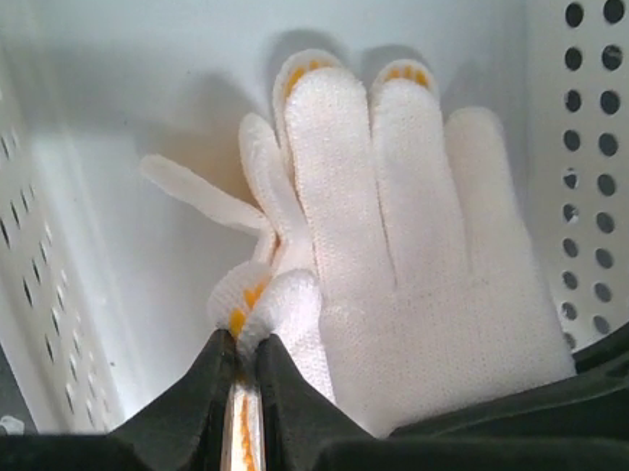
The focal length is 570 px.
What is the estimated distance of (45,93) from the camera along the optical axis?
168mm

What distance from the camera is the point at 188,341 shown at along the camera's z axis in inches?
8.16

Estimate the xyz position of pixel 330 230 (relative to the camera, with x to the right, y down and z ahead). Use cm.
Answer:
(0.5, -0.2, 19.9)

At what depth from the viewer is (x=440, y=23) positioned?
209 millimetres

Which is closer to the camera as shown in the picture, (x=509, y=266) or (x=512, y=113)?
(x=509, y=266)

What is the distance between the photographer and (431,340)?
203 mm

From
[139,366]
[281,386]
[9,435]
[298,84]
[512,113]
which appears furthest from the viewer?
[512,113]

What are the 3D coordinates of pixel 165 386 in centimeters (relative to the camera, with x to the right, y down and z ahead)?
(-5.7, 5.8, 21.0)

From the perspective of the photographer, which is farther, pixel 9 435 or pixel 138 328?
pixel 138 328

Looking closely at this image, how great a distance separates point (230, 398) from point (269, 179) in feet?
0.316

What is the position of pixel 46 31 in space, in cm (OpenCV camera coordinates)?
(-7.9, -6.1, 16.3)

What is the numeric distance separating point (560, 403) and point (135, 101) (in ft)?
0.515

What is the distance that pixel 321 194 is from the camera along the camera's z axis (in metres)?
0.196

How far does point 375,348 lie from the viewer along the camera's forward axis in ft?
0.669

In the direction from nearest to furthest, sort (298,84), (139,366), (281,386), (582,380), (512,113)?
(281,386), (582,380), (298,84), (139,366), (512,113)

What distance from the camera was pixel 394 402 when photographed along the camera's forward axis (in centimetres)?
19.8

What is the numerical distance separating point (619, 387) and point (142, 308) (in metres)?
0.149

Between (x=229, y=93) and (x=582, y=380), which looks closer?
(x=582, y=380)

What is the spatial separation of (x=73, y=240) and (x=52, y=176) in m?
0.022

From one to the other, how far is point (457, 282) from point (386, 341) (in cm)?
3.3

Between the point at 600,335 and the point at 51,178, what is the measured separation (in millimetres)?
229

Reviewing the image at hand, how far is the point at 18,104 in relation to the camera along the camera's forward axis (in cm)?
16.5

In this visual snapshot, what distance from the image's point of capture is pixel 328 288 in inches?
8.03
